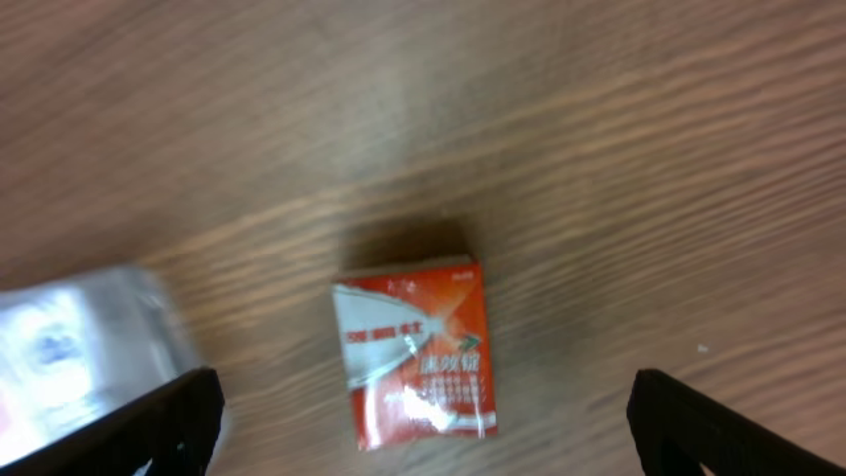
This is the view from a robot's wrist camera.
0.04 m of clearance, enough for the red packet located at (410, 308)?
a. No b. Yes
a.

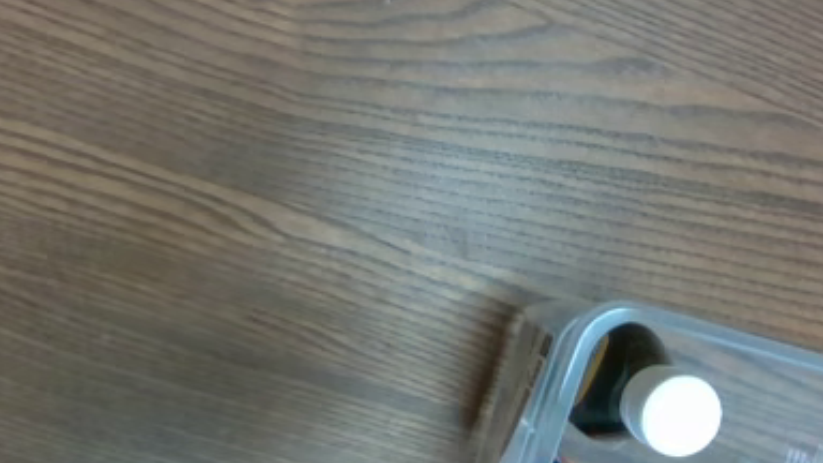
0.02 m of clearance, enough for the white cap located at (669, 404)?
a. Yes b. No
b.

